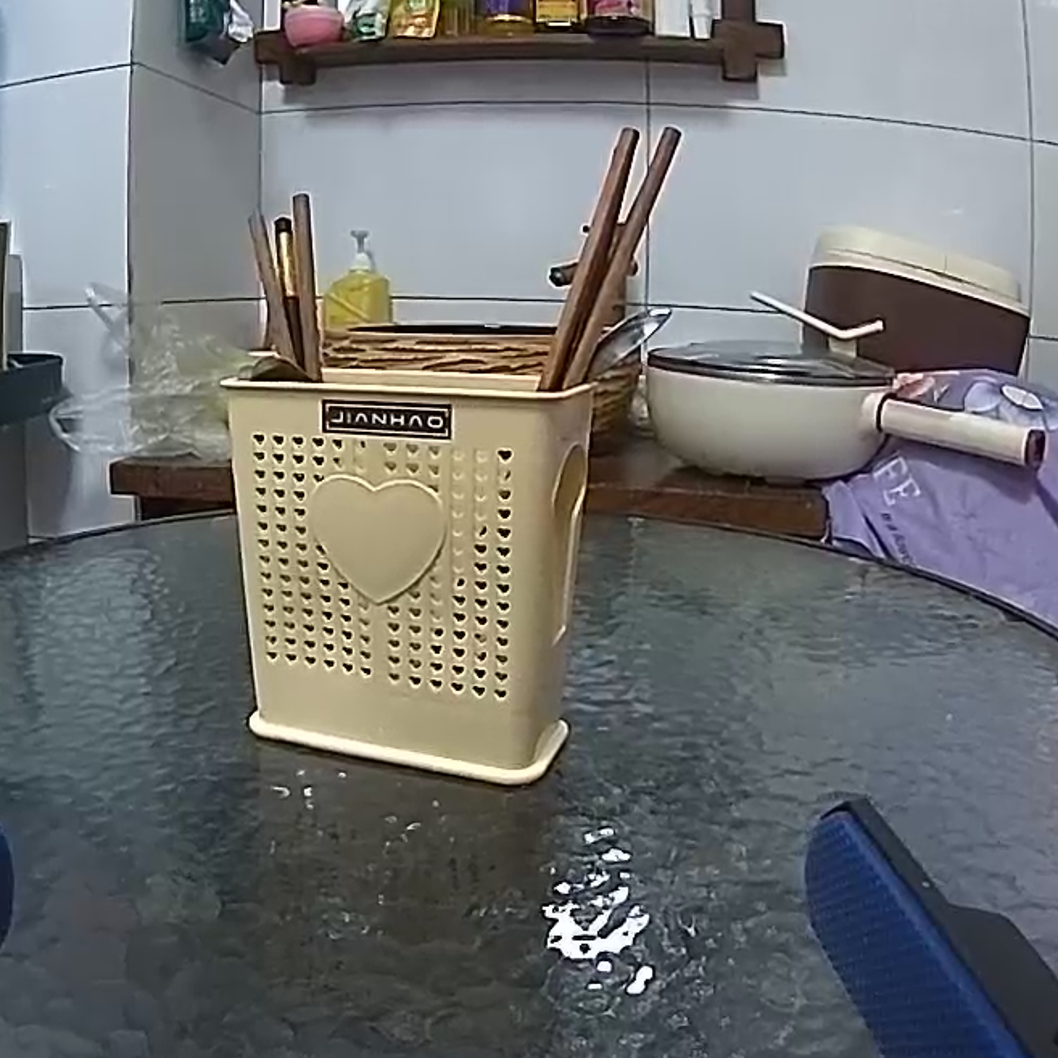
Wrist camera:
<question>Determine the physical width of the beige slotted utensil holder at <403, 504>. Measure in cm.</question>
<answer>In reality, the beige slotted utensil holder at <403, 504> is 13.6 centimeters wide.</answer>
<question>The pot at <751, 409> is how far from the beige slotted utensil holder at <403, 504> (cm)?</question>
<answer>The actual distance between the beige slotted utensil holder at <403, 504> and the pot at <751, 409> is close to 68.6 centimeters.</answer>
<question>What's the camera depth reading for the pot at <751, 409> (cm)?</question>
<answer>The distance between the lens and the pot at <751, 409> is 95.7 centimeters.</answer>
